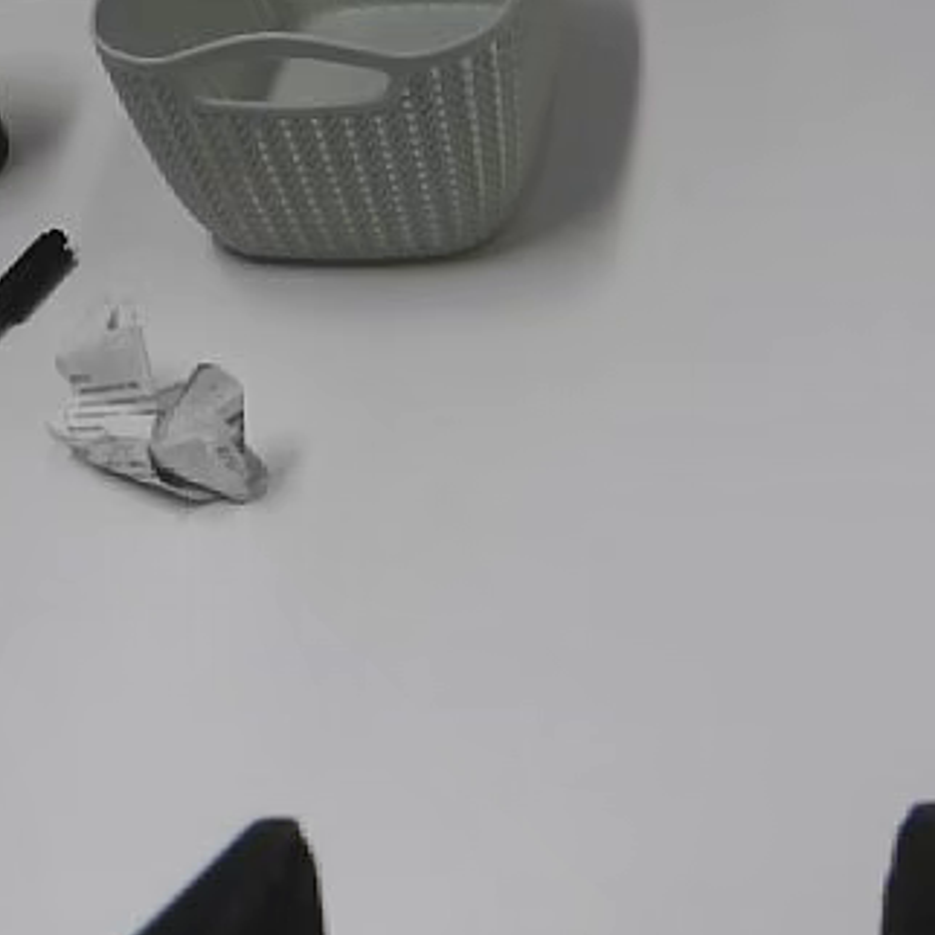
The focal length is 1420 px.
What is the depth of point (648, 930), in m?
0.365
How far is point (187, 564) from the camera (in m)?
0.452
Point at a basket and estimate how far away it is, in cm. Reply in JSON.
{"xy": [320, 117], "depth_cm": 47.1}
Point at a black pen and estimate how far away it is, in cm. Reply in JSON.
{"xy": [45, 262], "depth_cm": 54.1}
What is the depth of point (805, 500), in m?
0.450
